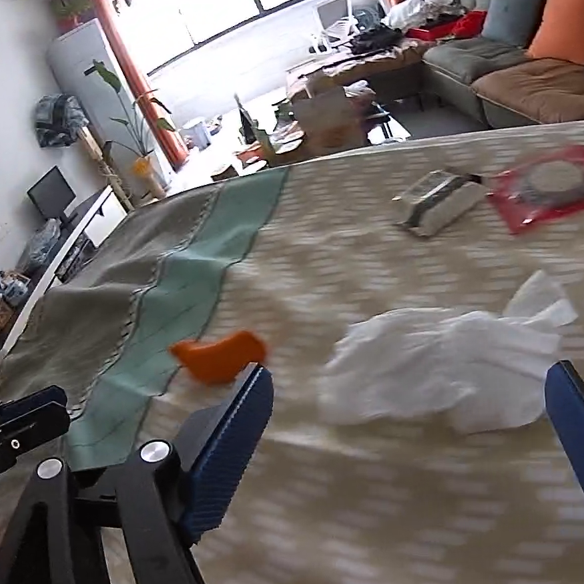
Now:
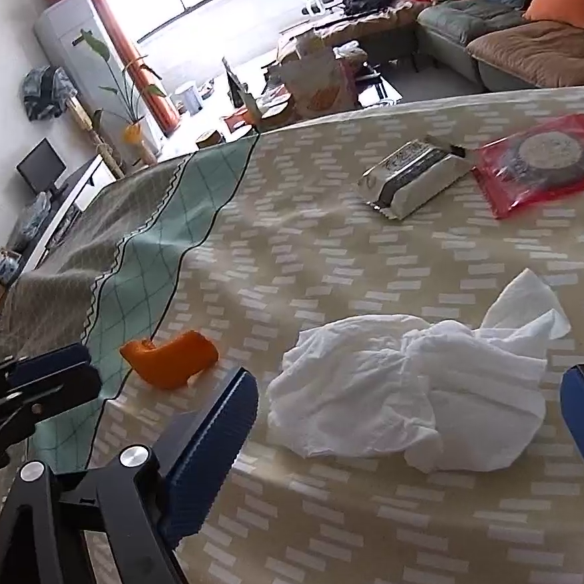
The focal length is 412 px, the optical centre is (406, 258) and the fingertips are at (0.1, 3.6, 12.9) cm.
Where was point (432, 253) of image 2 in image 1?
[459, 262]
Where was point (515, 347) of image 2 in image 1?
[534, 328]
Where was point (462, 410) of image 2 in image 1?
[494, 378]
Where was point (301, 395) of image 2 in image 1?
[355, 373]
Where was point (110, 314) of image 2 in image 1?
[150, 323]
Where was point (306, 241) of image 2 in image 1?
[345, 256]
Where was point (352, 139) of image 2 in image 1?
[379, 169]
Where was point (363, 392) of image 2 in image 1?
[411, 364]
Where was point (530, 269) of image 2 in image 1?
[542, 271]
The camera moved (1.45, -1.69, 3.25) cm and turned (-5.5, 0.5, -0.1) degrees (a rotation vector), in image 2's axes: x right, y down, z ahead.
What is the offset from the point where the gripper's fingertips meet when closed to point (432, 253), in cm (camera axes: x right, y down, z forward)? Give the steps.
Match in image 1: (459, 262)
Lens distortion: small
Corrected for the turn = (459, 262) rotated by (5.5, -0.5, 0.1) degrees = (456, 222)
Disparity in y = 222 - 253 = -31 px
Pixels from centre = 222 - 258 = -36 px
Depth = (focal length * move down - pixels from centre * move ahead) / disparity = (412 * (-1.69) - (-36) * 3.25) / (-31) = (-696.28 - (-117)) / (-31) = -579.28 / (-31) = 18.7 cm
Right of the camera = (x - centre x) * depth / focal length = (432 - 406) * 18.7 / 412 = 1.2 cm
Down from the camera = (y - centre y) * depth / focal length = (253 - 258) * 18.7 / 412 = -0.2 cm
Offset = (right, down, depth) - fingertips = (1.2, -0.2, 18.7) - (0.1, 3.6, 12.9) = (1.1, -3.8, 5.8) cm
Between the fingers? no
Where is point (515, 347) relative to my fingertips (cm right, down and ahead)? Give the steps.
Match in image 1: (534, 328)
Lens distortion: small
Corrected for the turn = (534, 328) rotated by (5.5, -0.5, 0.1) degrees = (529, 288)
Disparity in y = 288 - 347 = -59 px
Pixels from centre = 288 - 258 = 30 px
Depth = (focal length * move down - pixels from centre * move ahead) / disparity = (412 * (-1.69) - 30 * 3.25) / (-59) = (-696.28 - 97.5) / (-59) = -793.78 / (-59) = 13.5 cm
Right of the camera ~ 3.7 cm
Down from the camera ~ 3.0 cm
Offset = (right, down, depth) - fingertips = (3.7, 3.0, 13.5) - (0.1, 3.6, 12.9) = (3.6, -0.6, 0.6) cm
Between the fingers? maybe
